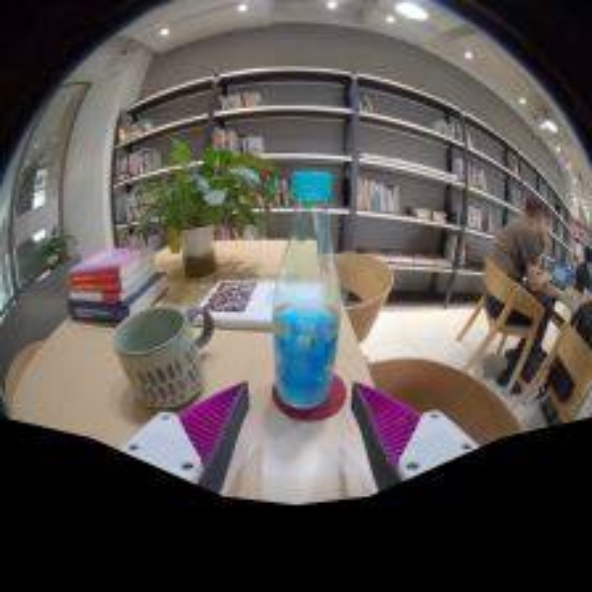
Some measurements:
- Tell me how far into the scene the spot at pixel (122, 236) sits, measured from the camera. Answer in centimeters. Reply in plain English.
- Relative to the camera, the spot at pixel (122, 236) sits at a depth of 180.6 centimeters.
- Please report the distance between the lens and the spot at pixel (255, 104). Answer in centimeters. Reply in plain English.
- Measured from the camera, the spot at pixel (255, 104) is 131.6 centimeters away.
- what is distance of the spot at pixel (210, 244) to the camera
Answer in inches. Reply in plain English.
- The camera sees the spot at pixel (210, 244) at a depth of 22.7 inches.
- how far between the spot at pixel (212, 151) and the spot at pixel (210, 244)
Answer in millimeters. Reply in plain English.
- Between the spot at pixel (212, 151) and the spot at pixel (210, 244), the distance is 246 millimeters.
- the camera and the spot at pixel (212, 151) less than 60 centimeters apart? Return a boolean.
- true
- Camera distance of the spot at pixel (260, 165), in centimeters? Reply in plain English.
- The distance from the camera to the spot at pixel (260, 165) is 54.8 centimeters.
